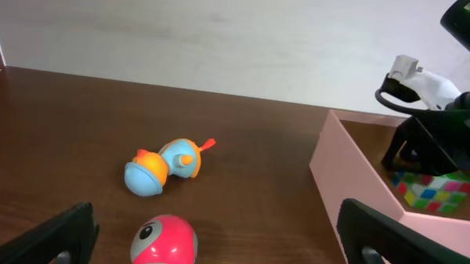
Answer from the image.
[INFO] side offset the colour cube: 10.1 inches to the right
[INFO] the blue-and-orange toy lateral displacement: 2.2 inches to the left
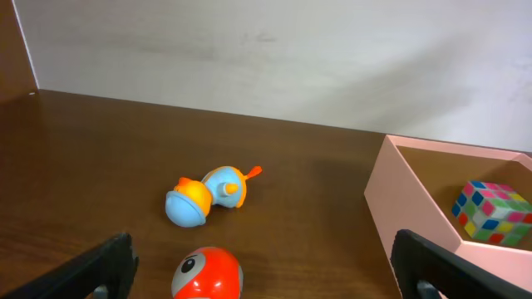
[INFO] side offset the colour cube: 10.8 inches to the right
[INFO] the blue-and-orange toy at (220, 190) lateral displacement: 2.2 inches to the left
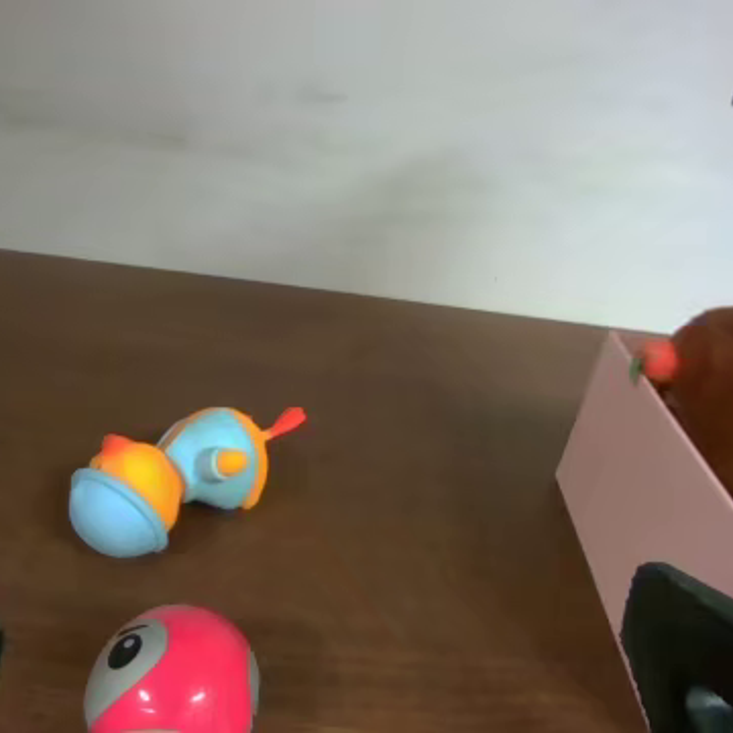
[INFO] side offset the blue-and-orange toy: 2.2 inches to the left
